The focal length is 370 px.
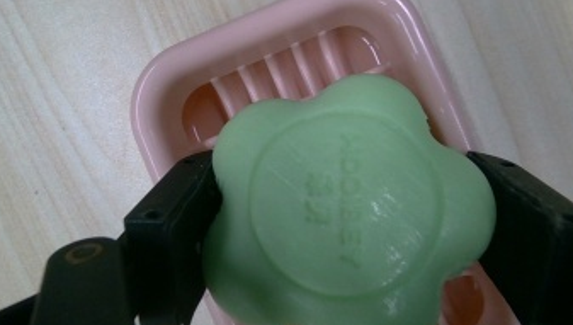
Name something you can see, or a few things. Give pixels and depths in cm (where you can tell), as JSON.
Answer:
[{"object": "green flower-shaped soap", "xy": [346, 215], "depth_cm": 6.9}, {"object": "pink ribbed soap dish", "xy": [201, 87]}]

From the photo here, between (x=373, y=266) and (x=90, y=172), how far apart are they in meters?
0.11

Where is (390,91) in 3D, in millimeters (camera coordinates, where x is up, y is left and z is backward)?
(15, -22, -76)

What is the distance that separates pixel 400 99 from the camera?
75 millimetres

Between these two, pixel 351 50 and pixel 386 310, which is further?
pixel 351 50

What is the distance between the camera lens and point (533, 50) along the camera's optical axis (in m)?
0.12

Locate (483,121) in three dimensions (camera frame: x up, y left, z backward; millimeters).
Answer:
(15, -71, -128)

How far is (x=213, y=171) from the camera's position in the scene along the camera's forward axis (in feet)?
0.28

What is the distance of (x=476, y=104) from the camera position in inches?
5.02

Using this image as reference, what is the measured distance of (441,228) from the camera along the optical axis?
0.07 meters

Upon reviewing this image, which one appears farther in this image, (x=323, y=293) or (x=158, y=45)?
(x=158, y=45)

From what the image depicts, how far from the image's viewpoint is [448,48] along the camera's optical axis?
126 mm

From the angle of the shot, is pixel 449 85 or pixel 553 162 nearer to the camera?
pixel 449 85

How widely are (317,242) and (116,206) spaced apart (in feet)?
0.32

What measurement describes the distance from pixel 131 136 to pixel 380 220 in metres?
0.10

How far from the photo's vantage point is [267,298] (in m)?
0.07

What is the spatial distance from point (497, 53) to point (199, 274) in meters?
0.12

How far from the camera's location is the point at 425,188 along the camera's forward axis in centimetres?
6.9
